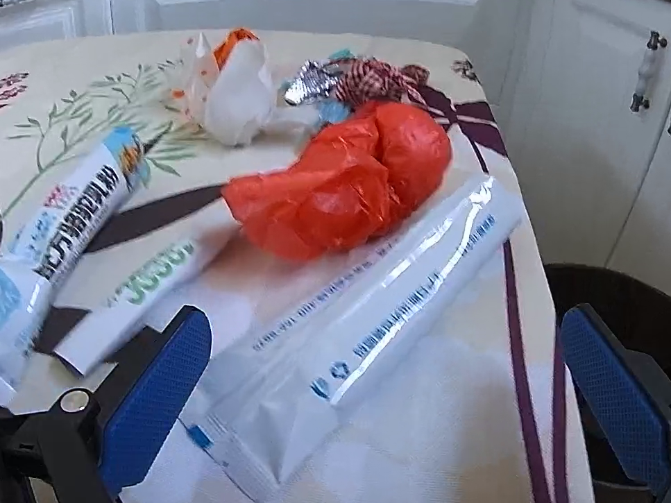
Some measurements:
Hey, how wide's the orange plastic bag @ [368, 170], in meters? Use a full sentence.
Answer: To fit around the orange plastic bag @ [368, 170], the fingers should spread 0.043 meters.
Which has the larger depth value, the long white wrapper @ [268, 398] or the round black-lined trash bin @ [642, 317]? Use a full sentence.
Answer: Comparing the long white wrapper @ [268, 398] with the round black-lined trash bin @ [642, 317], the object at greater depth is the round black-lined trash bin.
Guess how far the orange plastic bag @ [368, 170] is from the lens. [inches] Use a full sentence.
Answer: The orange plastic bag @ [368, 170] lies at roughly 5.8 inches from the camera.
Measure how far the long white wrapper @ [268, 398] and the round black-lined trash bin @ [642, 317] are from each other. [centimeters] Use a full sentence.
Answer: In the real scene, the long white wrapper @ [268, 398] and the round black-lined trash bin @ [642, 317] are separated by 44.3 centimeters, point to point.
